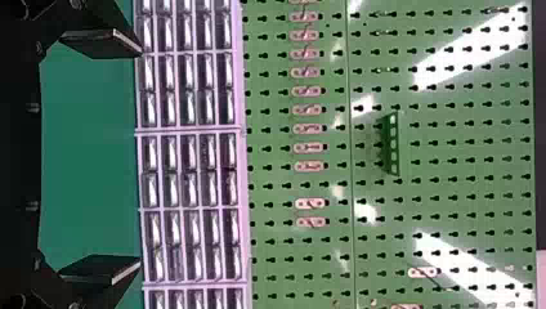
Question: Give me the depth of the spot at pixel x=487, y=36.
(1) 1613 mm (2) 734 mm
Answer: 2

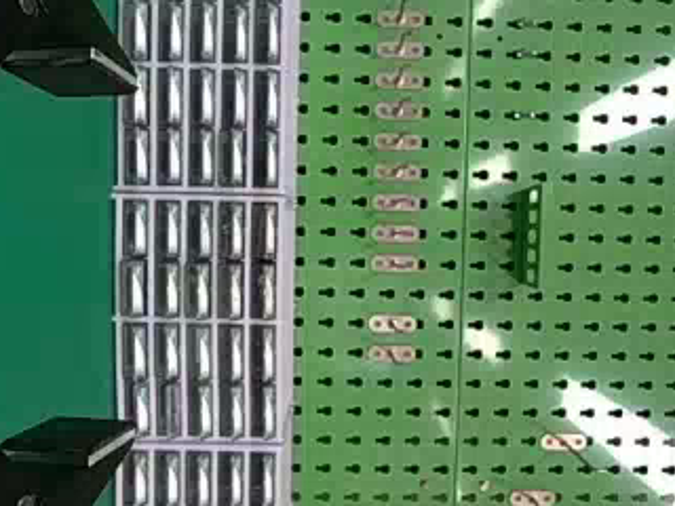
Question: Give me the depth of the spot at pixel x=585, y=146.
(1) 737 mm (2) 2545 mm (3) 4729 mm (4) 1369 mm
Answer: 1

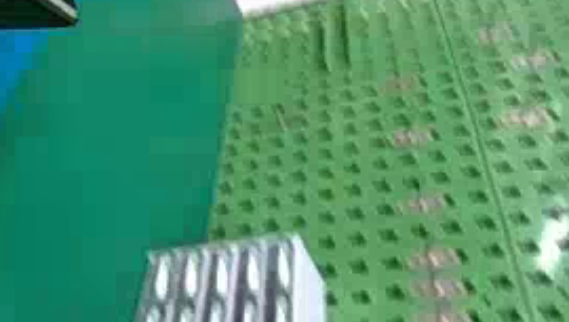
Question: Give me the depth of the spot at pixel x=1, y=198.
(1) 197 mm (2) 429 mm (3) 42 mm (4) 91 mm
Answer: 2

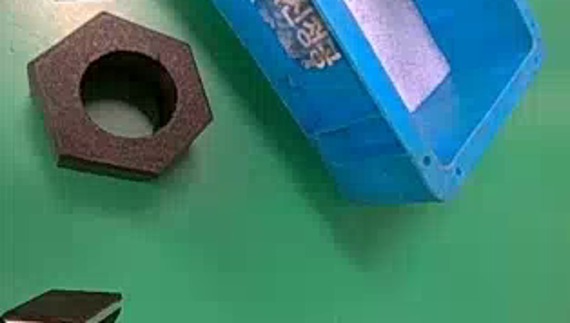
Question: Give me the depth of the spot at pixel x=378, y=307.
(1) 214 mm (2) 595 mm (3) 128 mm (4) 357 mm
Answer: 4

